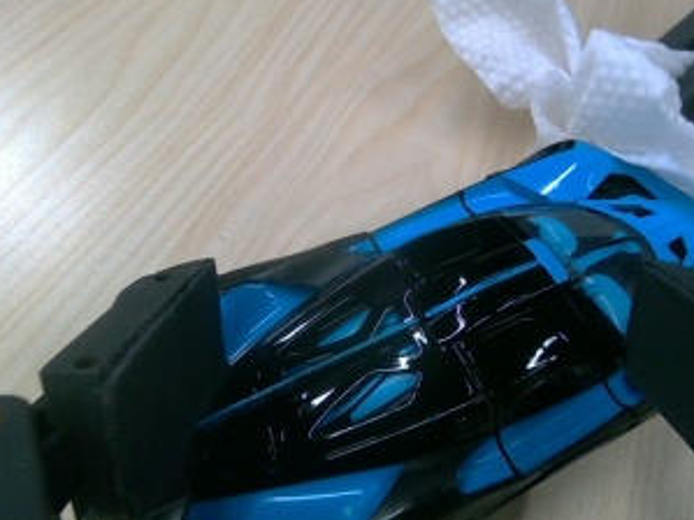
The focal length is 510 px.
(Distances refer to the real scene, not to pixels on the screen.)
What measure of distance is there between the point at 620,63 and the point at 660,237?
0.145 ft

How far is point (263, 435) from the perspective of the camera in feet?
0.279

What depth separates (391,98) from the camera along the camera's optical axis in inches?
7.17

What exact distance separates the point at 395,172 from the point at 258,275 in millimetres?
71

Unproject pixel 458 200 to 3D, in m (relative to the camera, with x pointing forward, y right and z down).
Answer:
(0.122, 0.028, -0.015)

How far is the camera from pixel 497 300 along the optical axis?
0.095m

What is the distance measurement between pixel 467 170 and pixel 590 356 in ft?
0.269

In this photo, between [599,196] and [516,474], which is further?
[599,196]

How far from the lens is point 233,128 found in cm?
17.7

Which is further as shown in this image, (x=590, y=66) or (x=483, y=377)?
(x=590, y=66)

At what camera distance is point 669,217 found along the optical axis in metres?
0.119

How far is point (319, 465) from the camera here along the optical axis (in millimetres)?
87

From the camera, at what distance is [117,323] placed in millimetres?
72

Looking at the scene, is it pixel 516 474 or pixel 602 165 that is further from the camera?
pixel 602 165

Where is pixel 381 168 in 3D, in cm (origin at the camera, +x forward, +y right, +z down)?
(16.4, 1.2, -3.0)

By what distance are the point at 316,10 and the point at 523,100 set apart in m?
0.113

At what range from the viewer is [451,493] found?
0.087 meters
